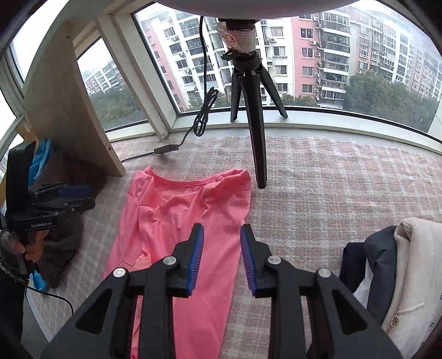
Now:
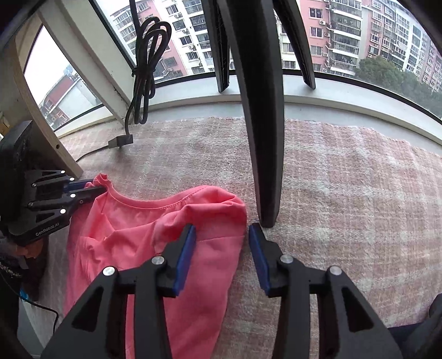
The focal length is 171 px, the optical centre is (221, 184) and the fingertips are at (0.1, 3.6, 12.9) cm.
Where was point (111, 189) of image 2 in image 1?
[161, 177]
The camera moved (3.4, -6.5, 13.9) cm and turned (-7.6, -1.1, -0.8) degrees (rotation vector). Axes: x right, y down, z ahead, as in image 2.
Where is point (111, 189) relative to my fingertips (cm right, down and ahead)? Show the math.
Same point in image 1: (161, 177)
Lens distortion: too large to triangulate
Estimated depth ≈ 18.4 cm
Right of the camera ≈ -14.0 cm
Down from the camera ≈ 0.6 cm
Offset = (right, down, depth) - fingertips = (-14.0, 0.6, 18.4) - (0.1, 3.6, 12.9) = (-14.1, -3.0, 5.5) cm
Would closing now pinch that exact spot? no
